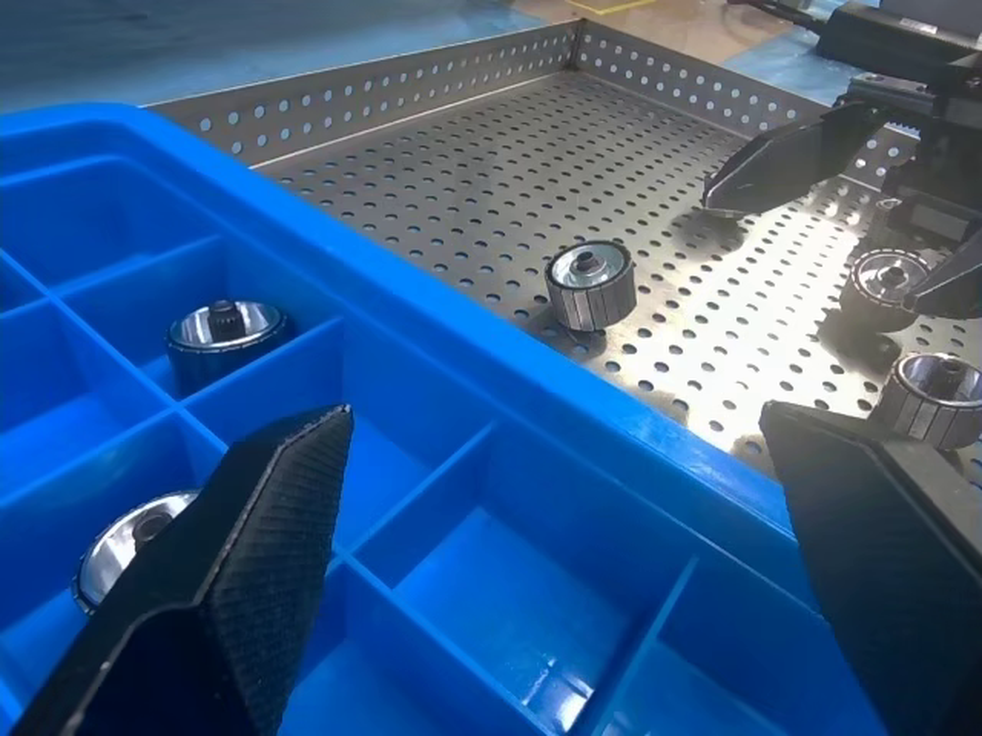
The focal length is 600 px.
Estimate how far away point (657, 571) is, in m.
0.14
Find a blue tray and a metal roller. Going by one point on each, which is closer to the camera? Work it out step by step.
Blue tray: pixel (554, 566), depth ≈ 16.8 cm
Metal roller: pixel (591, 276), depth ≈ 24.4 cm
Compare the depths: 16.8 < 24.4
Answer: blue tray
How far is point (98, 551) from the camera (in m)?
0.13
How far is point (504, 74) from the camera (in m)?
0.46
